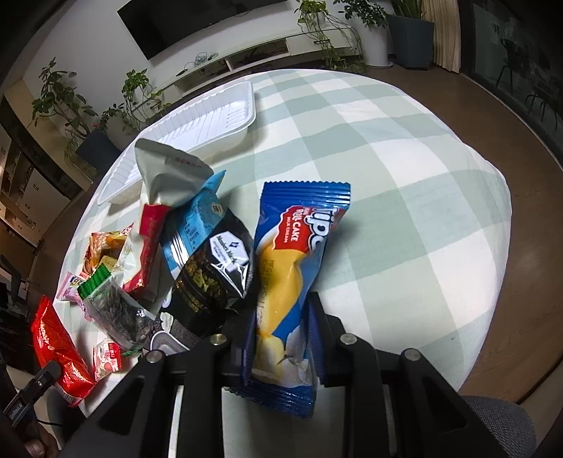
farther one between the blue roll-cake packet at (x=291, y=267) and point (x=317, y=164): point (x=317, y=164)
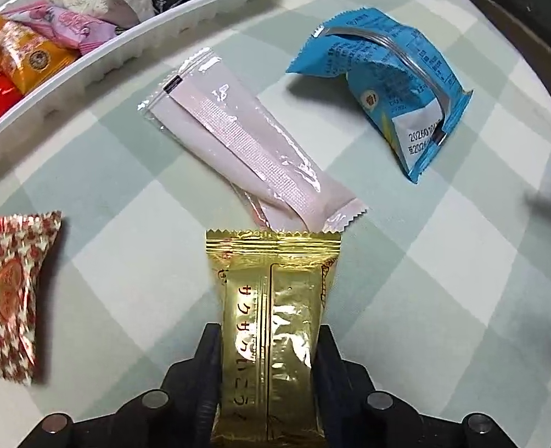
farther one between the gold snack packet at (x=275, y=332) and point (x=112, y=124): point (x=112, y=124)
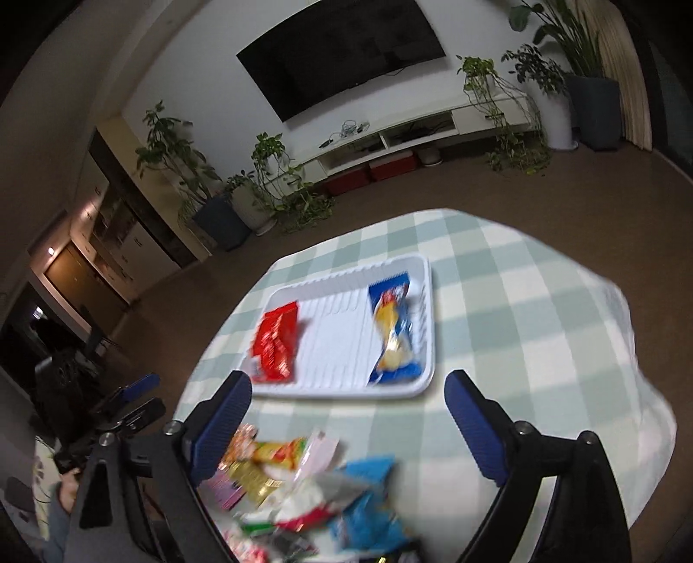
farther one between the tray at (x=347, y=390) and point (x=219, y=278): point (x=219, y=278)
